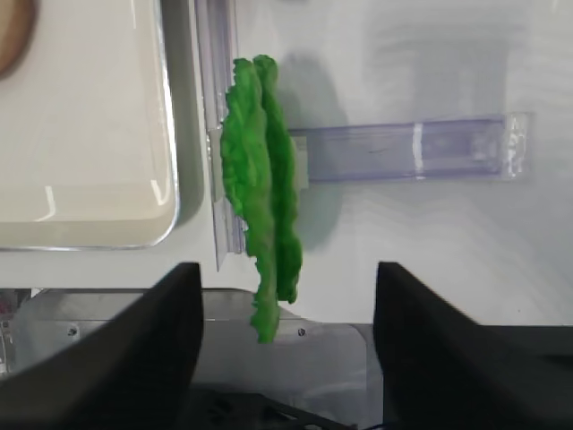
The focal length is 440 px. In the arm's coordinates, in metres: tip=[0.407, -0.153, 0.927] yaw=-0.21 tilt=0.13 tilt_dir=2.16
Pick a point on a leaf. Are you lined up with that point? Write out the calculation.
Leaf: pixel (262, 189)
Where the gripper would land: (298, 233)
Gap right in the picture ≈ -0.011 m
Gap up in the picture ≈ 0.022 m
Picture right, in the arm's axes = (cos(yaw), sin(yaw)) = (cos(-0.21), sin(-0.21)) = (0.978, -0.208)
Picture up, in the arm's axes = (-sin(yaw), cos(yaw)) = (0.208, 0.978)
Move = gap right × picture right + gap up × picture up = -0.011 × (0.978, -0.208) + 0.022 × (0.208, 0.978) = (-0.006, 0.024) m
Goal = tip + move = (0.407, -0.153) + (-0.006, 0.024) = (0.401, -0.129) m
Distance to move = √((-0.006)² + 0.024²) = 0.025 m
Lined up (within 0.02 m)? 0.025 ≥ 0.02, so no
